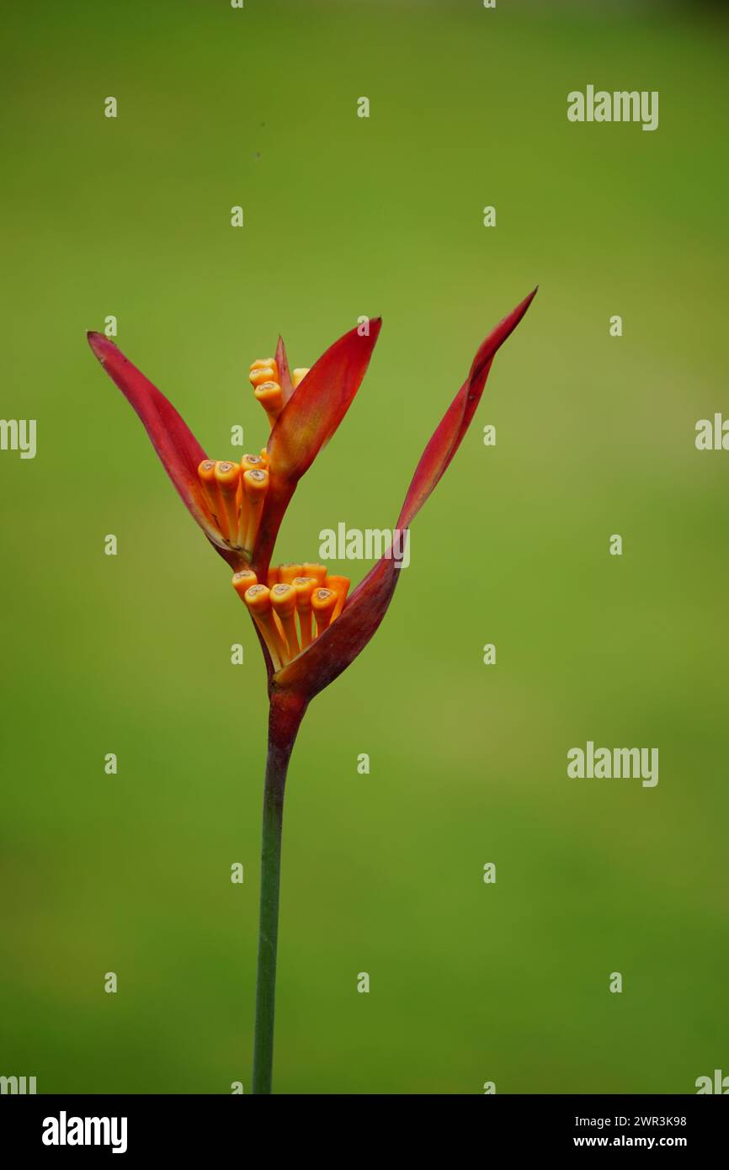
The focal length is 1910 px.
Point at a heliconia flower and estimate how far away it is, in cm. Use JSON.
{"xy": [305, 587], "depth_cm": 52.7}
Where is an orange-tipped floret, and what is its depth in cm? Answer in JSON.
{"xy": [266, 623], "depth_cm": 53.2}
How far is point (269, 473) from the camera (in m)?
0.533
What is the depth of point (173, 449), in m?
0.541
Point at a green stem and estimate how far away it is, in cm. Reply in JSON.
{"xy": [270, 879], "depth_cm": 52.9}
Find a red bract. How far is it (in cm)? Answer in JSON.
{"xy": [384, 570], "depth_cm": 52.1}
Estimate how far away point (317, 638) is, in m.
0.523
